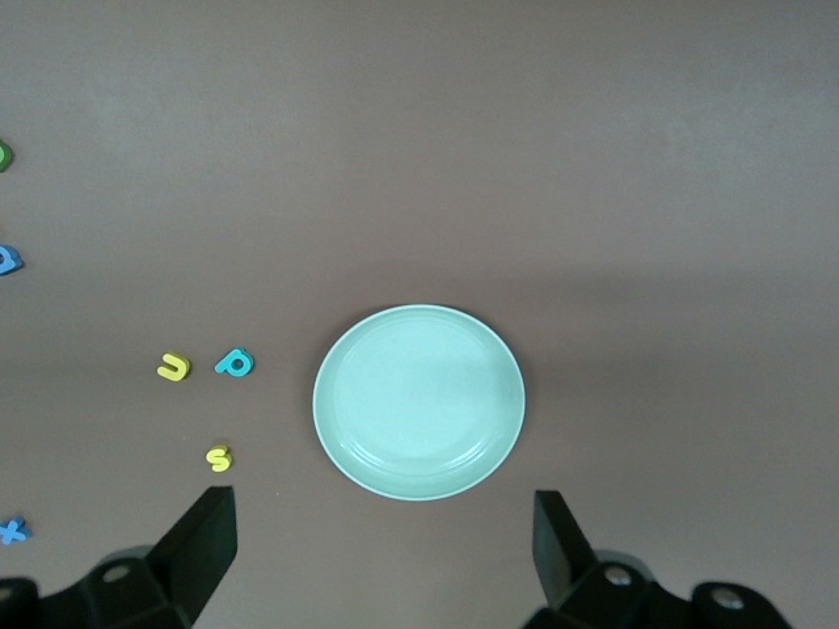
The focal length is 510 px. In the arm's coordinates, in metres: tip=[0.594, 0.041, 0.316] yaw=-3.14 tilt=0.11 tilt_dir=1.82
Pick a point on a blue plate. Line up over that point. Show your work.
Blue plate: at (417, 405)
Where the gripper would land: (397, 310)
Error right in the picture: about 0.017 m
Error up in the picture: about -0.100 m
Picture right, in the arm's axes = (cos(yaw), sin(yaw)) = (cos(-3.14), sin(-3.14)) = (-1.000, -0.002)
Picture up, in the arm's axes = (-sin(yaw), cos(yaw)) = (0.002, -1.000)
Move = error right * picture right + error up * picture up = 0.017 * (-1.000, -0.002) + (-0.100) * (0.002, -1.000) = (-0.017, 0.100) m
Goal = tip + move = (0.594, 0.041) + (-0.017, 0.100) = (0.577, 0.141) m
Distance to move = sqrt((-0.017)^2 + 0.100^2) = 0.101 m
Lined up to begin with (within 0.02 m)? 0.101 >= 0.02, so no
